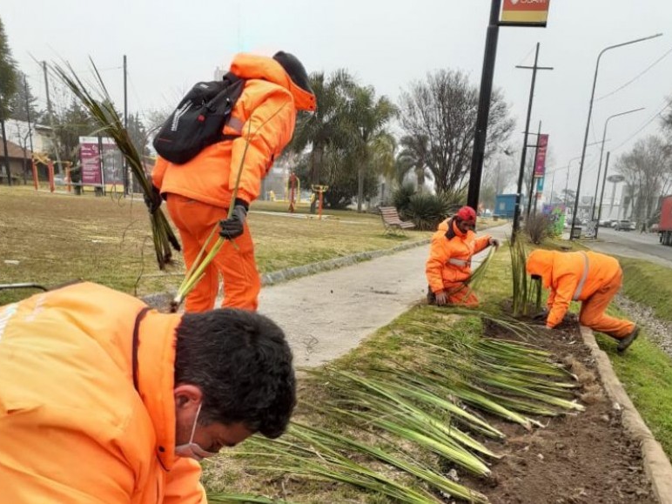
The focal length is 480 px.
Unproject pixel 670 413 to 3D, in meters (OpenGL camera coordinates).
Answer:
(2.43, -1.17, -3.46)

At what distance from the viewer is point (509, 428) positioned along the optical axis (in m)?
2.75

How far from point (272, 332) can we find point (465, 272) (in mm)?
4985

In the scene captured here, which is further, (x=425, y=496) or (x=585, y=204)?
(x=585, y=204)

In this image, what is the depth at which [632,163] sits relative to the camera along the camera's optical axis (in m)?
64.8

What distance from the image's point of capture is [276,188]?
7947cm

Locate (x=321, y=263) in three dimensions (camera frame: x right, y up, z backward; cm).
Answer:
(-24, -19, -784)

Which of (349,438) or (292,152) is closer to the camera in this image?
(349,438)

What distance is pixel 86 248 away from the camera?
6.88m

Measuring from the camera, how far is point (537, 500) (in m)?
2.07

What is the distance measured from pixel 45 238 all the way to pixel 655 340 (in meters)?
10.1

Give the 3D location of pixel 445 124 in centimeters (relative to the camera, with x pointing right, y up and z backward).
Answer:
(683, 800, -2978)

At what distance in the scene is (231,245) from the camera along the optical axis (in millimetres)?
2682

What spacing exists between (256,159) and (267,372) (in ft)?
5.80

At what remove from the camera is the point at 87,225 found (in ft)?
33.9

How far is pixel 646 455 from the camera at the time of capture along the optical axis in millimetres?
2452

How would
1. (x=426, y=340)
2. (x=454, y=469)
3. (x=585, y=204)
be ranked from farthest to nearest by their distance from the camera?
(x=585, y=204)
(x=426, y=340)
(x=454, y=469)

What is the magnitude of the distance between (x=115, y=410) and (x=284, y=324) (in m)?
3.56

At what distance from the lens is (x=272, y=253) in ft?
26.0

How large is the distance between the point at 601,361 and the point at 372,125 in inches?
1027

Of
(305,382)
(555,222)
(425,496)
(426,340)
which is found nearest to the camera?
(425,496)

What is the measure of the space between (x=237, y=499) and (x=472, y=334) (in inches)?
119
